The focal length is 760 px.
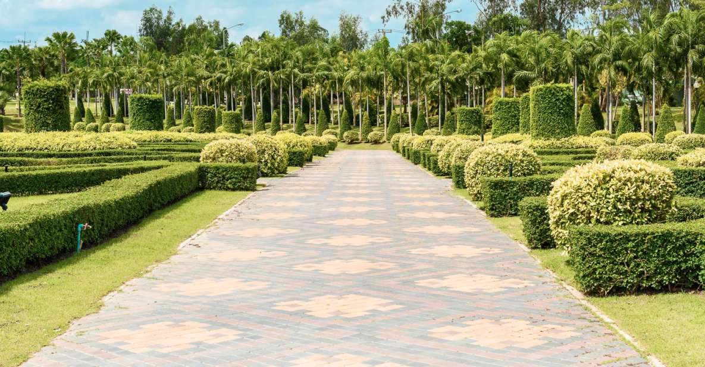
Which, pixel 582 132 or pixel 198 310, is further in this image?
pixel 582 132

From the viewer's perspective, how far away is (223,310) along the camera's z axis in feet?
25.8

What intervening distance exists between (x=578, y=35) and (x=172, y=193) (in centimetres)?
4939

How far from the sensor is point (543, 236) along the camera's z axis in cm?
1133

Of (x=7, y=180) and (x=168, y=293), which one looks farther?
(x=7, y=180)

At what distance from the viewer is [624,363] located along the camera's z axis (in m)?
5.98

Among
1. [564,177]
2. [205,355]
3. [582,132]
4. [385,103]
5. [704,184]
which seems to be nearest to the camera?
[205,355]

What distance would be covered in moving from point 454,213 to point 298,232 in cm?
413

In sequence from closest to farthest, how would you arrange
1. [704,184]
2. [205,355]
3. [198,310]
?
1. [205,355]
2. [198,310]
3. [704,184]

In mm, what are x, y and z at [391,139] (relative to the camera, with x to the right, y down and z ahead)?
(3527, -3988, 69250)

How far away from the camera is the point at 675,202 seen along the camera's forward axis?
10195 millimetres

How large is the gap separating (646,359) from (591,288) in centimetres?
218

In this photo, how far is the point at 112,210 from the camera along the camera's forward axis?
12820mm

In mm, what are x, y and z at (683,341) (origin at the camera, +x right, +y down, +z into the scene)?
(2815, 1344, 6461)

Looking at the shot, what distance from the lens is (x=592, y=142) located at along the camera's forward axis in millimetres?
30188

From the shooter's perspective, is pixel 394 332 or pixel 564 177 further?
pixel 564 177

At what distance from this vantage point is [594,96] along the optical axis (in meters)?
72.1

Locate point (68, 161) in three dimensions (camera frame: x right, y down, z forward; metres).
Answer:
(-9.22, -0.71, 24.66)

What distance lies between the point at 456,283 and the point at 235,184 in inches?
543

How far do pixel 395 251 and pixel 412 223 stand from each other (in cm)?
318

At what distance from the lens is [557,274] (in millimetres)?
9586

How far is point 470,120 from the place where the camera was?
1876 inches

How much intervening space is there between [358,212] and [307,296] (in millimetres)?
8151
